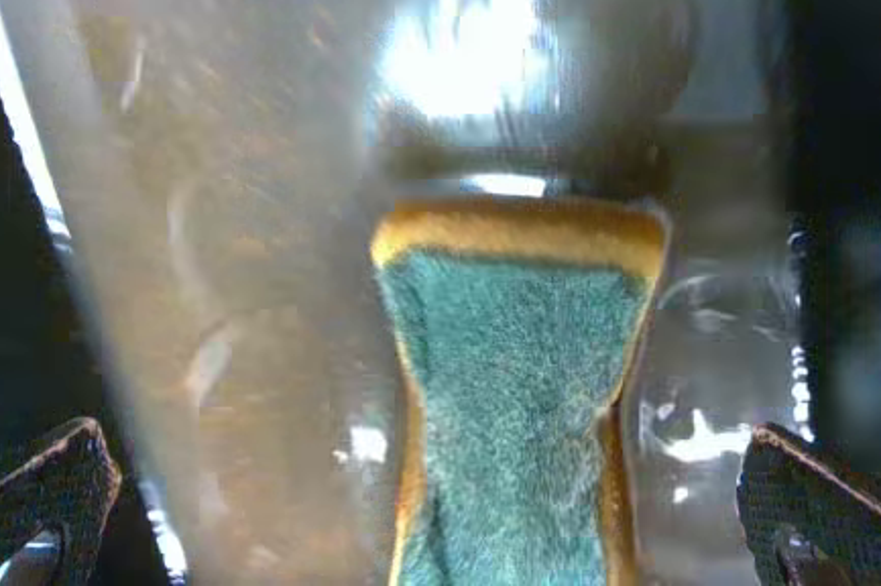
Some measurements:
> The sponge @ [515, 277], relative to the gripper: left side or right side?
Right.
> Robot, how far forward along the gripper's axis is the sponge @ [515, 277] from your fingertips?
Approx. 3.5 centimeters.
